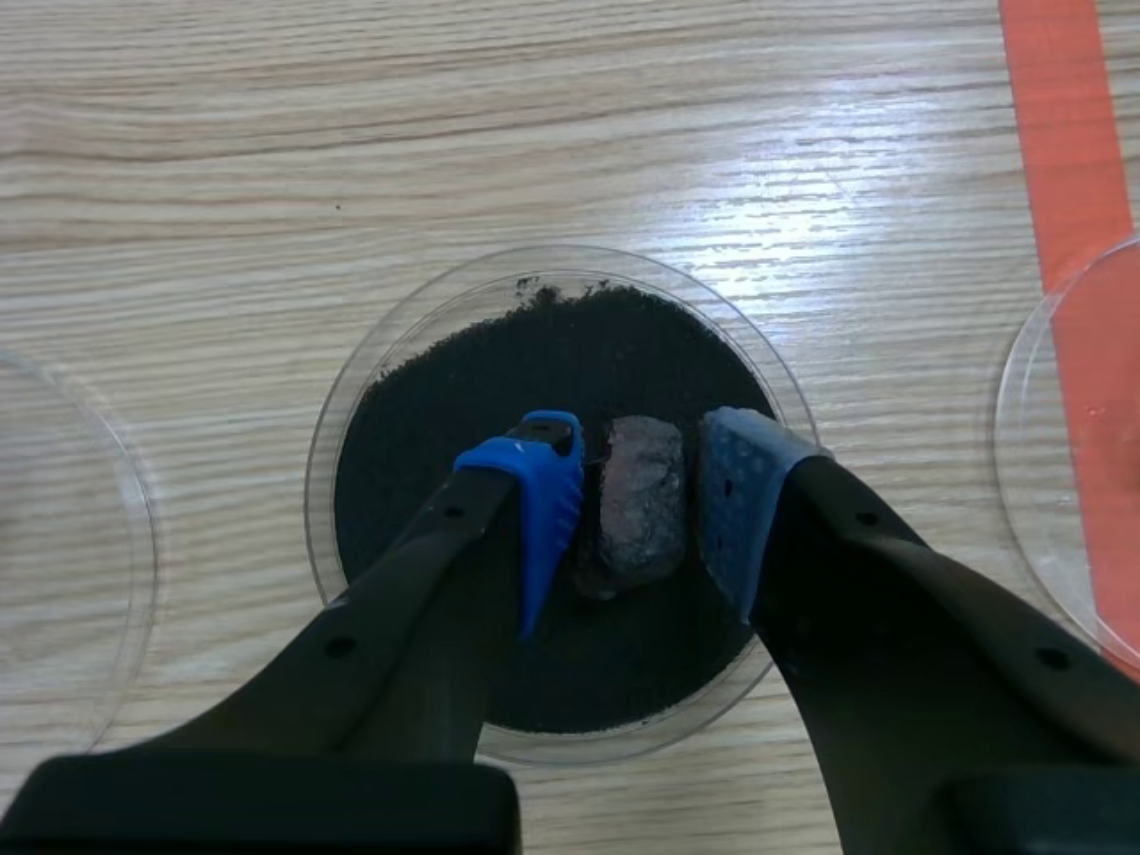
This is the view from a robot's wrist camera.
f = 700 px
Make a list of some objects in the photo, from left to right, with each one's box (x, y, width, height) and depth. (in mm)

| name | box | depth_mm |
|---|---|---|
| clear petri dish | [0, 353, 157, 441] | 131 |
| clear petri dish | [305, 246, 513, 518] | 137 |
| black powder | [335, 289, 436, 443] | 135 |
| clear petri dish | [994, 239, 146, 431] | 135 |
| red tape strip | [1001, 0, 139, 648] | 142 |

